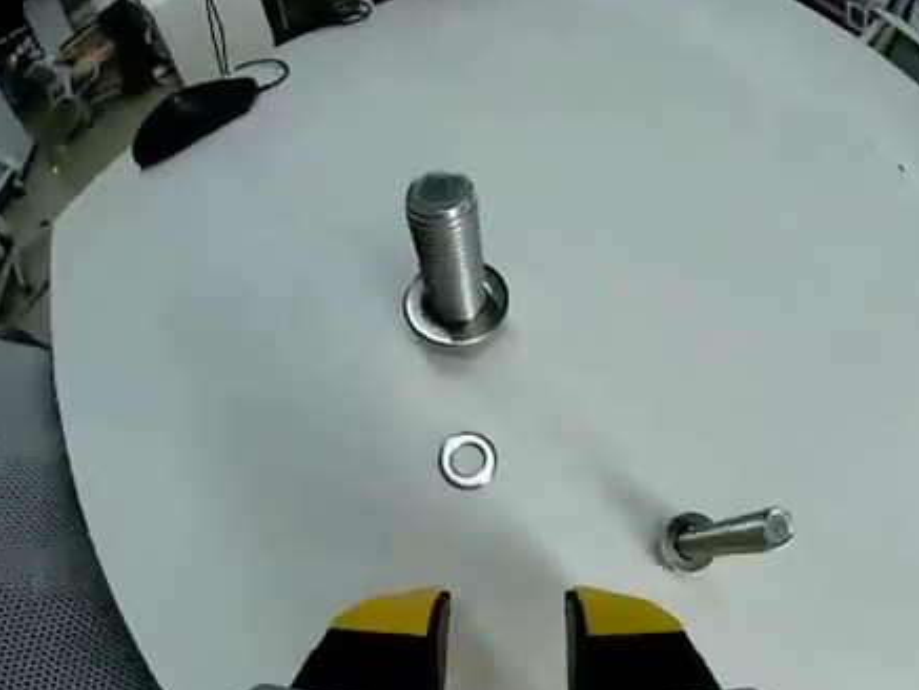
Prompt: In which direction, left or right, would the thin bolt need to slide to be horizontally centred in this wrist-camera image?
A) left
B) right
Response: A

Prompt: Which direction, right or left, gets the thin bolt over to the loose washer?
A) left
B) right
Response: A

Prompt: Is the thin bolt positioned on the right or on the left of the thick stud, as seen in the image?
A) left
B) right
Response: B

Prompt: hey, quick one: if someone slid the loose washer over to the thin bolt, would it be getting closer to the camera or farther from it?
A) farther
B) closer
Response: B

Prompt: So the gripper opens to 30mm. Is the loose washer too wide for it?
A) Yes
B) No
Response: B

